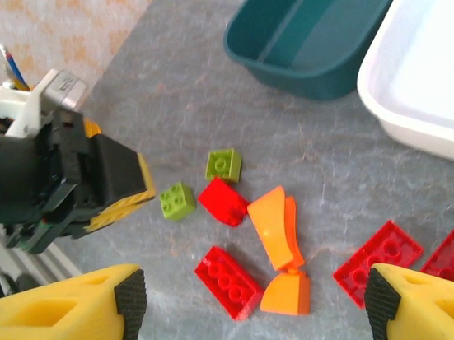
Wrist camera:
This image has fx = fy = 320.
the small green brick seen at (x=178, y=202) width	3.8 centimeters
